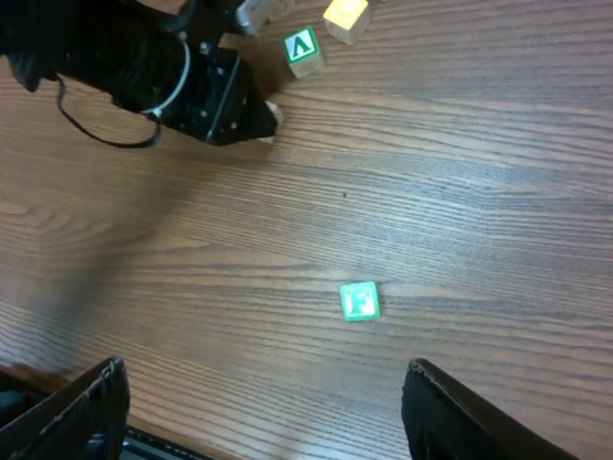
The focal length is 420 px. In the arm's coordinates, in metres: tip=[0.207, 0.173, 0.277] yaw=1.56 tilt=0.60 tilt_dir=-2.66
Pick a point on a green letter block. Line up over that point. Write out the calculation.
Green letter block: pixel (360, 300)
Spot straight below the gripper: (362, 298)
Offset right in the image ≈ -0.002 m
Offset up in the image ≈ -0.002 m
Image right, in the arm's axes = (cos(yaw), sin(yaw)) = (cos(1.56), sin(1.56)) = (0.011, 1.000)
Image up, in the arm's axes = (-sin(yaw), cos(yaw)) = (-1.000, 0.011)
Move = offset right × image right + offset up × image up = -0.002 × (0.011, 1.000) + (-0.002) × (-1.000, 0.011) = (0.002, -0.002) m
New position = tip + move = (0.207, 0.173) + (0.002, -0.002) = (0.209, 0.171) m
Length of the move = √(0.002² + (-0.002)²) = 0.003 m
Lined up before moving (within 0.02 m)? 0.003 < 0.02, so yes
